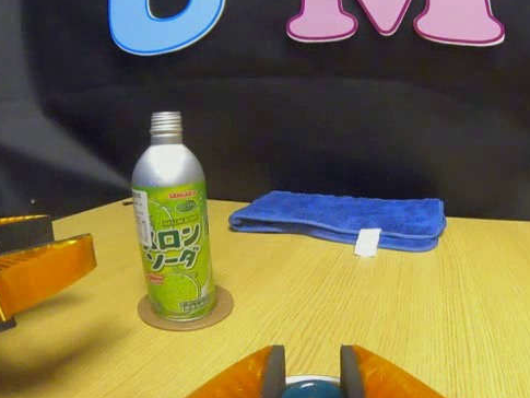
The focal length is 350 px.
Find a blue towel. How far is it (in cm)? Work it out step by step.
Pixel: (330, 218)
Edges: (231, 214), (444, 226)
Span in pixels = √((444 − 231)² + (226 − 214)²) = 213 px
Physical span ≈ 37.7 cm
Depth = focal length × physical span / span in pixels = 350 × 37.7 / 213 = 61.9 cm
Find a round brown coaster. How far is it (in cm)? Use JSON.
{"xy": [213, 318], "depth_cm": 30.4}
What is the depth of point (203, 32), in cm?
58.2
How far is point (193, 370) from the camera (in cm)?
22.4
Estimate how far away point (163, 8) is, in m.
0.563
